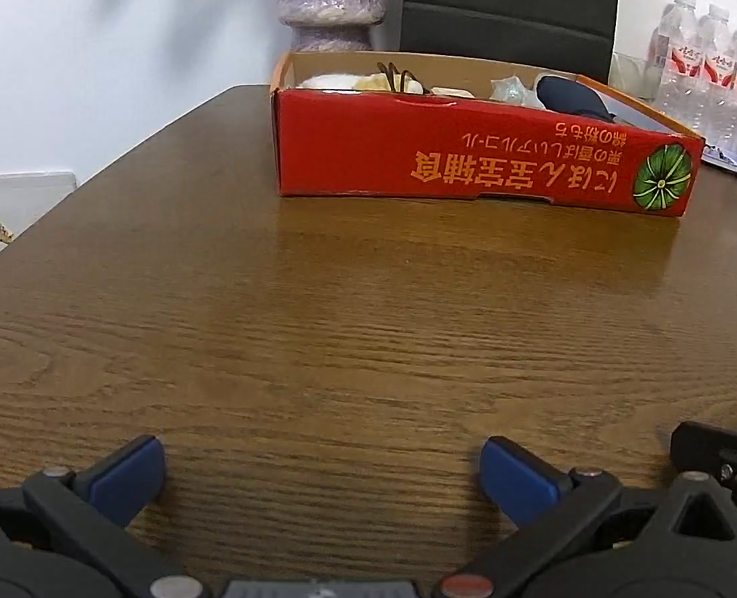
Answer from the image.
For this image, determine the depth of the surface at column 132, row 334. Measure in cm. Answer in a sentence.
Measured from the camera, the surface at column 132, row 334 is 20.1 cm away.

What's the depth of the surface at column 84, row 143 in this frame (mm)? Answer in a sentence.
The z-distance from the camera to the surface at column 84, row 143 is 751 mm.

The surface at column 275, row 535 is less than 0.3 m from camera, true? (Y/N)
Y

